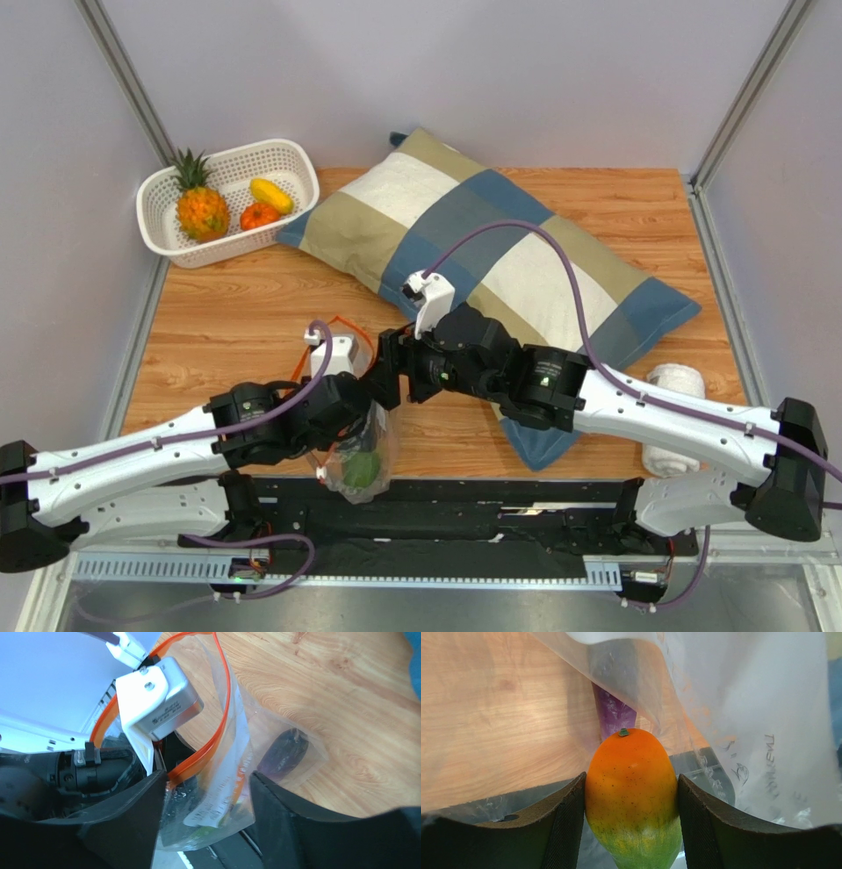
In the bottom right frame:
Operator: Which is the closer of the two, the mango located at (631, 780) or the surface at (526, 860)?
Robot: the surface at (526, 860)
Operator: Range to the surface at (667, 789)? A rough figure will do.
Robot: 0.13 m
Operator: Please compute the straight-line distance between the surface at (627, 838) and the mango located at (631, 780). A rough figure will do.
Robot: 0.03 m
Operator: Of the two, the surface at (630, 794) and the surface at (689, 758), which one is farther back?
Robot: the surface at (689, 758)
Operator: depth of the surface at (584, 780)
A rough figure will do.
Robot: 0.14 m
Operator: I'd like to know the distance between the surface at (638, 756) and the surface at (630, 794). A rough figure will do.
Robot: 0.02 m
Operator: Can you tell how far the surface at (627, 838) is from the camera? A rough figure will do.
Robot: 0.12 m
